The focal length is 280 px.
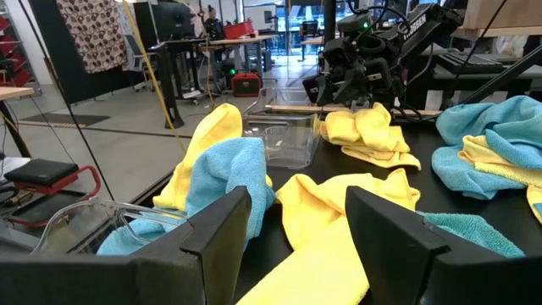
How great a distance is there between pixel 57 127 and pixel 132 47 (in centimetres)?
283.9

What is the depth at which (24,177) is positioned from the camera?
1739mm

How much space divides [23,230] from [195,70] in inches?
137.00

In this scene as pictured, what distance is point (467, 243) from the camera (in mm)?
62

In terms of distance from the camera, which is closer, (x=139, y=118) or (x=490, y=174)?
(x=490, y=174)

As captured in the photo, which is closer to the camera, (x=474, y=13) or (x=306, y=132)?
(x=306, y=132)

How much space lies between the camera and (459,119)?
541 mm

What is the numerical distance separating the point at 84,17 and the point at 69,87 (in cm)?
135.5

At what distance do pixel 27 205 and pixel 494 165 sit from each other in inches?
96.32

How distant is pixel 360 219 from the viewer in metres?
0.092

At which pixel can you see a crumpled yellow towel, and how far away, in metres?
(365, 136), 0.506 metres

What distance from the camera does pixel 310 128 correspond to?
613mm

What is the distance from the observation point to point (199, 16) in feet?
13.593

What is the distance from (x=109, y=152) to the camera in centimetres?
292.0

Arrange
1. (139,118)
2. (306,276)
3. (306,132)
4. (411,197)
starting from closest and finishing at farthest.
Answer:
(306,276) < (411,197) < (306,132) < (139,118)

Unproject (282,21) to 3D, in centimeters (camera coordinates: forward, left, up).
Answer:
(523.5, -17.6, 255.8)

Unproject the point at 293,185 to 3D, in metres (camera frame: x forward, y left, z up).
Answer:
(0.426, -0.031, -0.048)

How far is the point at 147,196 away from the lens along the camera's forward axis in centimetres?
42.5
